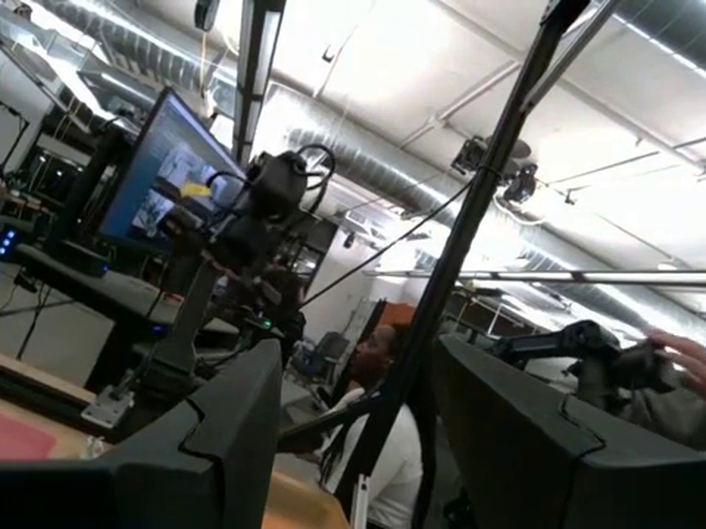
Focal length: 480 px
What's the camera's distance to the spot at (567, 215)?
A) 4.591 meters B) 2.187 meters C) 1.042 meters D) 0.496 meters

A) 4.591 meters

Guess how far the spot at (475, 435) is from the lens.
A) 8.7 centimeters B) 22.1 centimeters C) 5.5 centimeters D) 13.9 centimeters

A) 8.7 centimeters

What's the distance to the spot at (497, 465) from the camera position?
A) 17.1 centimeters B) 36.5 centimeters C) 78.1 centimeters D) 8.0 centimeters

D) 8.0 centimeters

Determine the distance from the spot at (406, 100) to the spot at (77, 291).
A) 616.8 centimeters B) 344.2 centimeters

B) 344.2 centimeters

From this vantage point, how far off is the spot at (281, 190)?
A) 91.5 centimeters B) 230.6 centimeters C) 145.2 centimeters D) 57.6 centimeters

D) 57.6 centimeters

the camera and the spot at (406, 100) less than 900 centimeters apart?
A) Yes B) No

A) Yes

